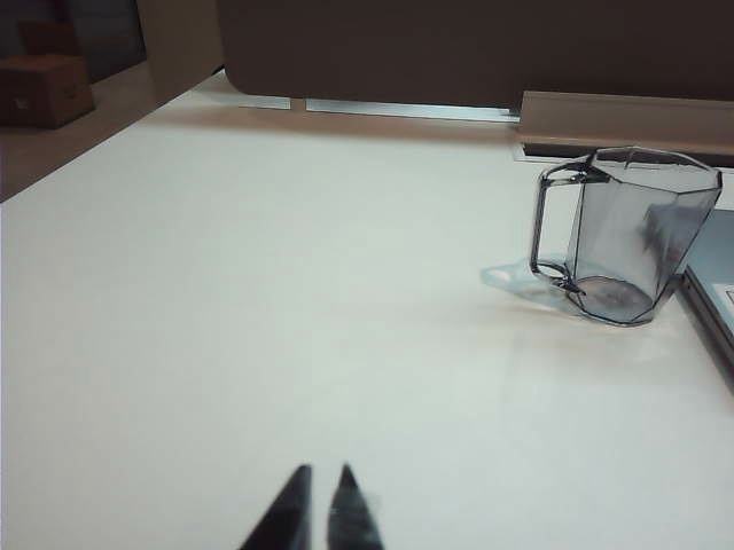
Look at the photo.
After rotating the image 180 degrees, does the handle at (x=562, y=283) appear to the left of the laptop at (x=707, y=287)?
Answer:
no
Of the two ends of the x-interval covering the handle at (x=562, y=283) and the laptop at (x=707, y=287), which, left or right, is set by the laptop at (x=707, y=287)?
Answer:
right
